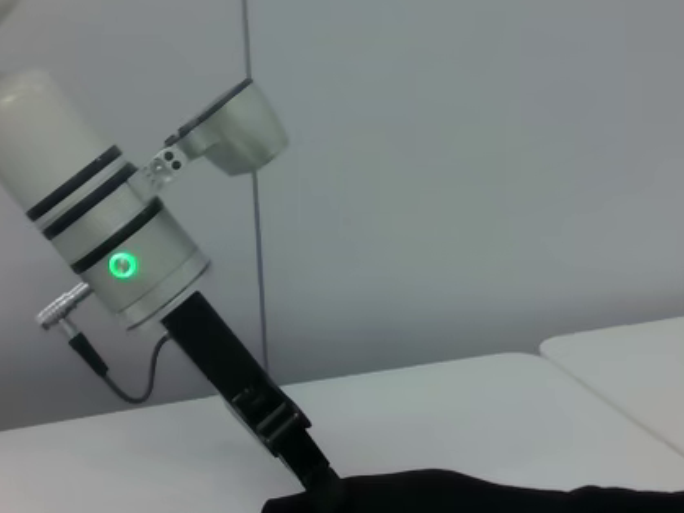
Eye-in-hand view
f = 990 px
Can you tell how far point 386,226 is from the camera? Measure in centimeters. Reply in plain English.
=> Point 386,226 sits about 83.3 centimeters away.
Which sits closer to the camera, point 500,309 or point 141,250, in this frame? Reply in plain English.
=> That's point 141,250.
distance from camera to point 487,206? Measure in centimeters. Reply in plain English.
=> Roughly 84.8 centimeters from the viewpoint.
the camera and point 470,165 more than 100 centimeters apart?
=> no
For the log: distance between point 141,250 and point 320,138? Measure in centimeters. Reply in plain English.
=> approx 32.7 centimeters
